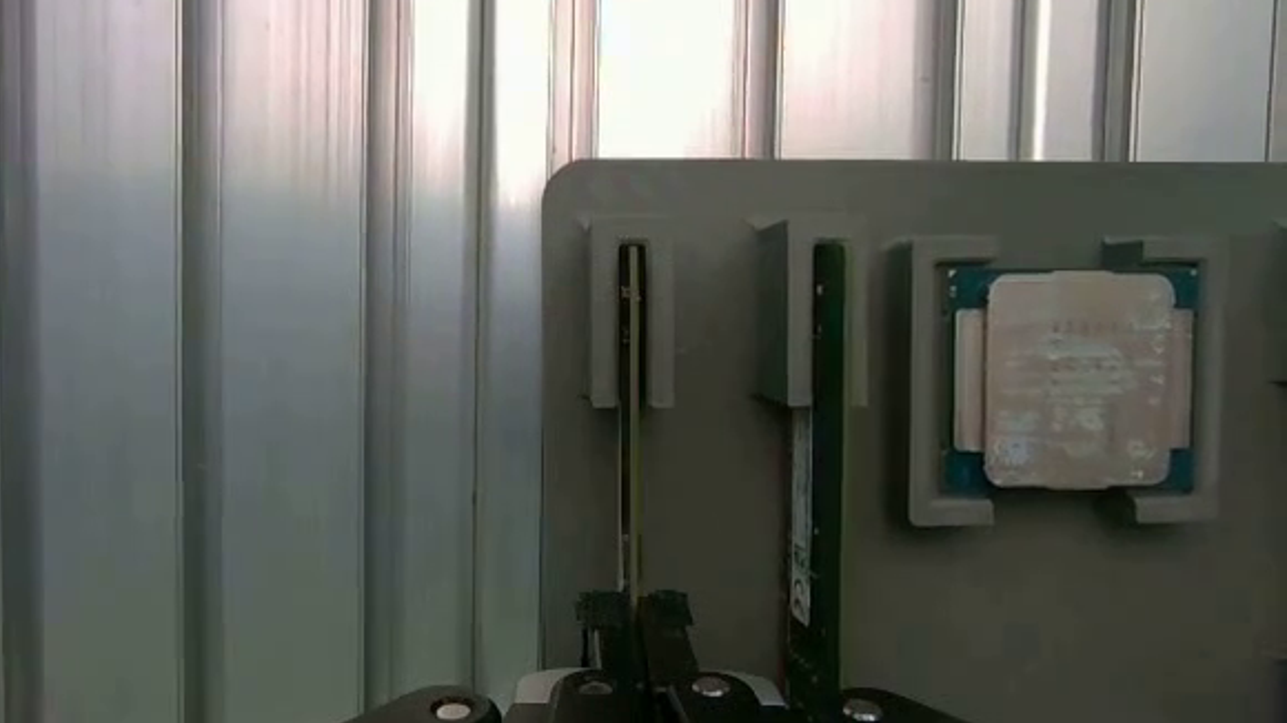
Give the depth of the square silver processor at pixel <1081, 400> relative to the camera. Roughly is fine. Approximately 17 centimetres.
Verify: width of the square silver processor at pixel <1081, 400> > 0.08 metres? No.
